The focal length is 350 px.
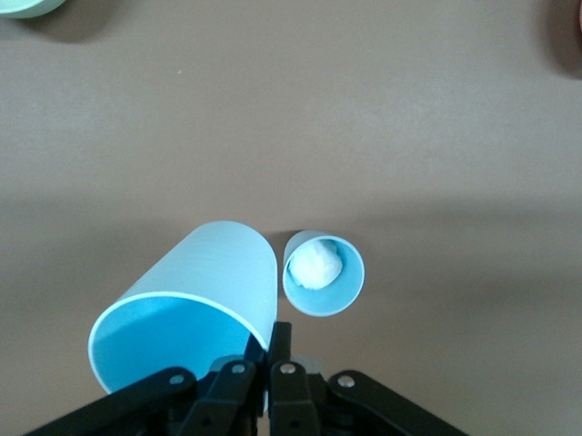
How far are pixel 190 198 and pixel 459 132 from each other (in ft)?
1.021

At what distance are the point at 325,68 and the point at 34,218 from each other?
1.118 ft

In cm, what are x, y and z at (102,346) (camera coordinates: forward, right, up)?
(13.5, -7.4, -4.8)

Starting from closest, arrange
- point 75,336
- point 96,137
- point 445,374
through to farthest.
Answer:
1. point 96,137
2. point 75,336
3. point 445,374

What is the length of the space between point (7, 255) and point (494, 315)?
0.571 metres

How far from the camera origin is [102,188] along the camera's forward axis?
0.364 metres

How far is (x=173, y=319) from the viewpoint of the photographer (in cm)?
17.9

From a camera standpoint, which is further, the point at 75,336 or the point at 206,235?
the point at 75,336

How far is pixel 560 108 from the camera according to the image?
41.2 cm

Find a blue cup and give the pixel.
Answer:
(196, 304)

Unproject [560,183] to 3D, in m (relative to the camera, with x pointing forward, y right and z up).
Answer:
(0.430, 0.328, 0.047)

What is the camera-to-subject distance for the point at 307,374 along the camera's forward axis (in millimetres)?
122

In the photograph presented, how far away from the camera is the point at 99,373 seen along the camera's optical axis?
0.132 meters

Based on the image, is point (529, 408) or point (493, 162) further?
point (529, 408)

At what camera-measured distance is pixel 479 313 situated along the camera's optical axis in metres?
0.448

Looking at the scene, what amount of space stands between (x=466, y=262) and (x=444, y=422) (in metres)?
0.380

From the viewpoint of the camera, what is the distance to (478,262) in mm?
434

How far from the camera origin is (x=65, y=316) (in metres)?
0.384
